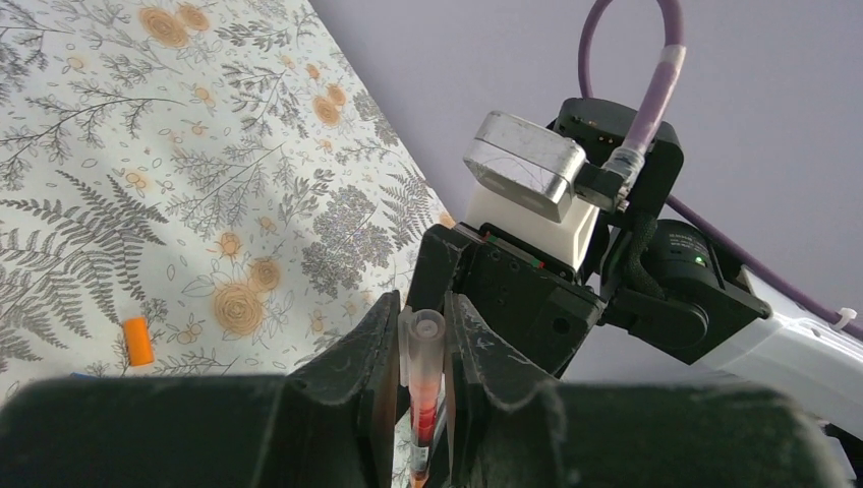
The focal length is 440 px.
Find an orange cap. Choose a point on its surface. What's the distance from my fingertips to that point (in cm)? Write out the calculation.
Where the fingertips would meet: at (427, 303), depth ~ 14.9 cm
Orange cap: at (138, 346), depth ~ 28.0 cm
Ahead = object depth - fingertip depth = 28.0 - 14.9 = 13.1 cm
Right of the fingertips ~ -18.9 cm
Down from the fingertips ~ 4.4 cm
Distance = sqrt(ahead**2 + right**2 + down**2) = sqrt(13.1**2 + (-18.9)**2 + 4.4**2) = 23.4 cm
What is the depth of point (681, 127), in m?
0.534
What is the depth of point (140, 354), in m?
0.280
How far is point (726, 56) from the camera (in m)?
0.485
